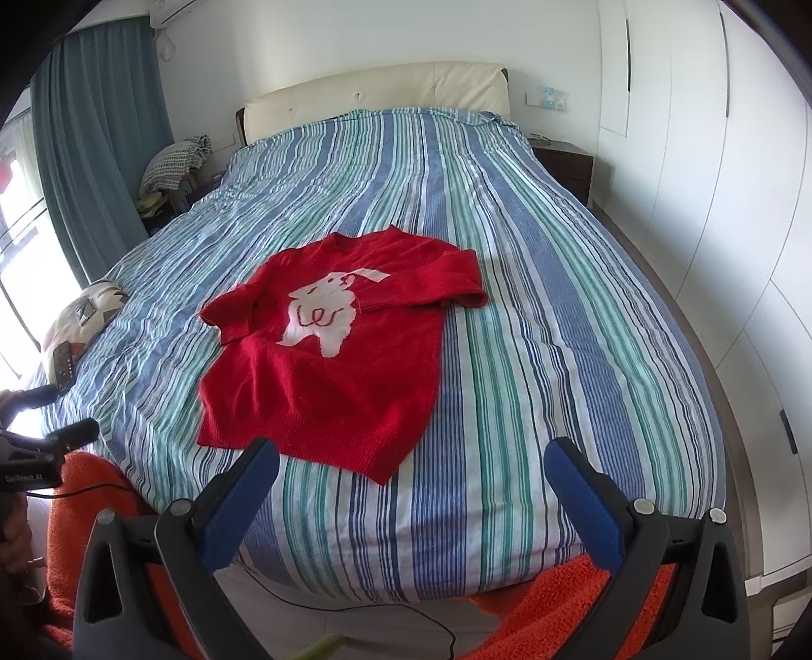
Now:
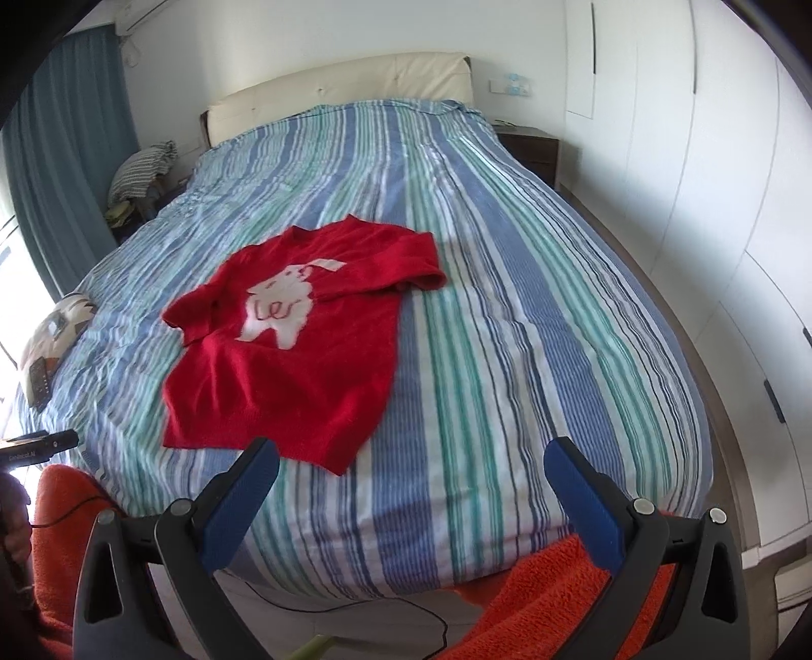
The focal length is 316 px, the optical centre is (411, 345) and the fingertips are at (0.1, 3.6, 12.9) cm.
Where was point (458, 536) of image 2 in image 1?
[489, 547]
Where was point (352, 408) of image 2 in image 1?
[397, 420]
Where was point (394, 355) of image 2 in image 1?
[437, 370]
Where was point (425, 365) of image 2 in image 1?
[466, 382]
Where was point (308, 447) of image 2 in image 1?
[351, 455]
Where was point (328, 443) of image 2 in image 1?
[372, 453]
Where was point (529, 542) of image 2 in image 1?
[553, 556]
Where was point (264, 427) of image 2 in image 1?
[306, 433]
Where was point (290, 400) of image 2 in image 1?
[334, 408]
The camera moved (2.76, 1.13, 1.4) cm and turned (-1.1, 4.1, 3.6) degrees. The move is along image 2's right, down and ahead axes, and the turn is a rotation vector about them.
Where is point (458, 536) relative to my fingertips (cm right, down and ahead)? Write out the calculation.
In image 1: (489, 547)
Lens distortion: too large to triangulate
Estimated depth ≈ 25.5 cm
Right of the camera ≈ 4.4 cm
Down from the camera ≈ 18.0 cm
From the fingertips = (right, down, depth) - fingertips = (4.4, 18.0, 25.5) - (0.1, 3.6, 12.9) = (4.3, 14.4, 12.6) cm
Would closing now pinch that exact spot? no
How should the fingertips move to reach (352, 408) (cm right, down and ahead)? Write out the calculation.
In image 1: (397, 420)
Lens distortion: small
Without the rotation = (397, 420) rotated by (1.1, -4.1, -3.6) degrees = (379, 415)
Parallax in x = 379 - 352 = 27 px
Pixels from centre = 379 - 411 = -32 px
Depth = (focal length · move right - pixels from centre · move ahead) / parallax = (316 · 2.76 - (-32) · 1.4) / 27 = (872.16 - (-44.8)) / 27 = 916.96 / 27 = 34.0 cm
Right of the camera ≈ -6.4 cm
Down from the camera ≈ 7.1 cm
From the fingertips = (right, down, depth) - fingertips = (-6.4, 7.1, 34.0) - (0.1, 3.6, 12.9) = (-6.5, 3.5, 21.1) cm
Would closing now pinch that exact spot? no
